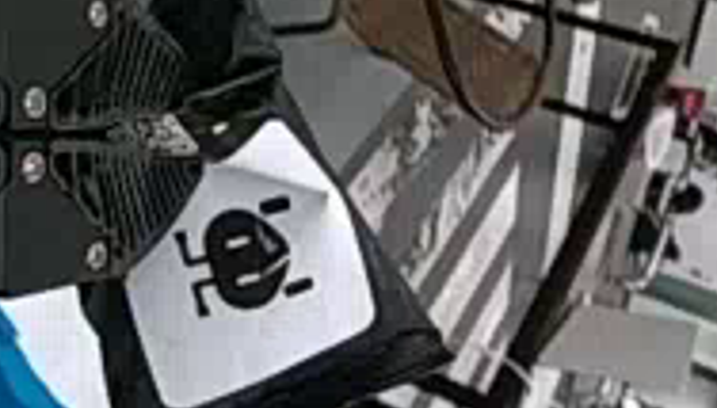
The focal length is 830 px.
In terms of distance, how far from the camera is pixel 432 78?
1.554 m

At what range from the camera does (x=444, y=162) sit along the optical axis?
366.7cm

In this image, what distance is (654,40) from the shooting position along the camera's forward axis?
2.090m

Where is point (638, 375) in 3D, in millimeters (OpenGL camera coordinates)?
(452, -276, -1308)

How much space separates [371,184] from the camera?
302.3 cm

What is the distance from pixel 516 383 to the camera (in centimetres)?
138.7

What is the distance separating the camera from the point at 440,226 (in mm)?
3882

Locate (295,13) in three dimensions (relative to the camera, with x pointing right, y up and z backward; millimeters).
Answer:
(-160, 499, -2153)

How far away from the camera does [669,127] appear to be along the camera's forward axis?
2.028m

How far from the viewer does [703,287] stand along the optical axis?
9983 mm

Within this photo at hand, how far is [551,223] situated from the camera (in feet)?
20.561

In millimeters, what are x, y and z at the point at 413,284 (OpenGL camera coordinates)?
(262, -360, -3811)
